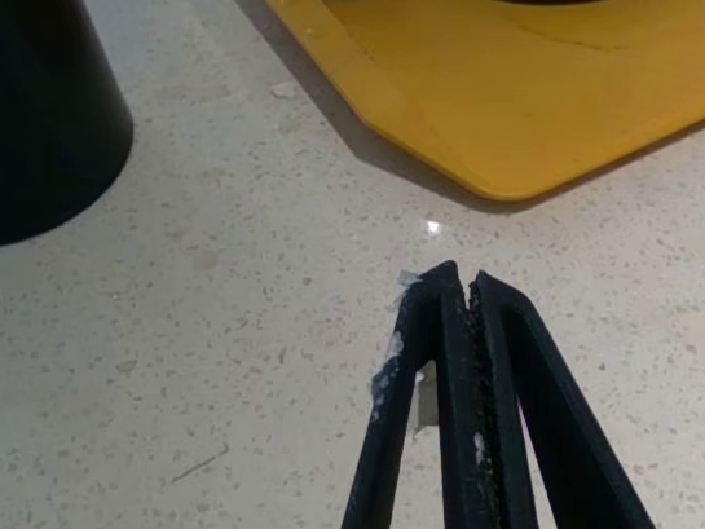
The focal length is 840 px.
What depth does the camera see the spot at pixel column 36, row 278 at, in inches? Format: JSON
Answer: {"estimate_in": 15.8}
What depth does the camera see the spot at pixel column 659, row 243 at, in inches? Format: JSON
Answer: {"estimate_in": 15.6}
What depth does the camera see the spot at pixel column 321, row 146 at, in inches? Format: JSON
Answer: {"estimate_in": 17.7}
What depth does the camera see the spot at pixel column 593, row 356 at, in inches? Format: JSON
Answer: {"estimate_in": 14.0}
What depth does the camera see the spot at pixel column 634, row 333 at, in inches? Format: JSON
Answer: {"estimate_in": 14.3}
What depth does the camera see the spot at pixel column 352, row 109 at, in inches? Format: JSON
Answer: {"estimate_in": 16.8}
